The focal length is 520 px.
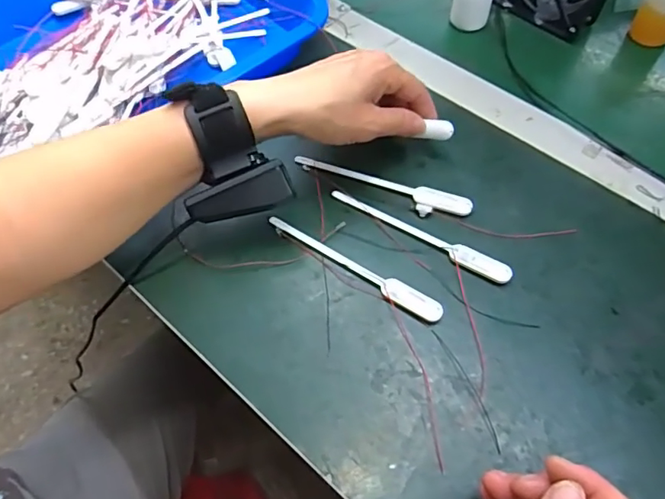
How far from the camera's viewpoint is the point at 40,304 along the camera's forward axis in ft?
3.80

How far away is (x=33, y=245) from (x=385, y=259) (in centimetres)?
22.8

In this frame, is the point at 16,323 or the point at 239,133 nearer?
the point at 239,133

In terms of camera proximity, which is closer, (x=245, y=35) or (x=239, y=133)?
(x=239, y=133)

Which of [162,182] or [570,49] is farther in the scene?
[570,49]

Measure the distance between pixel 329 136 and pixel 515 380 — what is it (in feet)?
0.66

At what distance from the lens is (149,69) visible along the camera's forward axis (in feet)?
1.47

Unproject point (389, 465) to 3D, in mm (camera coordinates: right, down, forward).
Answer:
(34, 130, 313)

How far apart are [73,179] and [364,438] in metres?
0.23

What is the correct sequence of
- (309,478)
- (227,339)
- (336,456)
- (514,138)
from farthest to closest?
(309,478), (514,138), (227,339), (336,456)

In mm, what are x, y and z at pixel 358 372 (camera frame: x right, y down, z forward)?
(17, 80, 340)

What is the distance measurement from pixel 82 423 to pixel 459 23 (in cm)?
55.7

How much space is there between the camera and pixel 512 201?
40.3 centimetres

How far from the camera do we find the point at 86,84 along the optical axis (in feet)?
1.45

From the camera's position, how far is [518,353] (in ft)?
1.12

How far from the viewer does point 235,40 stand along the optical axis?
49.6 centimetres

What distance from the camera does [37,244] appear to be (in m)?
0.31

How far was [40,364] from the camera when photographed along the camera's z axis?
110.2 centimetres

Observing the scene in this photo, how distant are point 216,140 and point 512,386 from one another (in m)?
0.24

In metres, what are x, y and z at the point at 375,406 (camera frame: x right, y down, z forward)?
(0.027, 0.099, 0.329)

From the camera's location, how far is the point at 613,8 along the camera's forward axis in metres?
0.51

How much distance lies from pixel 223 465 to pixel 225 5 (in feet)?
2.68

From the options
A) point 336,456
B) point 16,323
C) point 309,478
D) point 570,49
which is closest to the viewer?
point 336,456
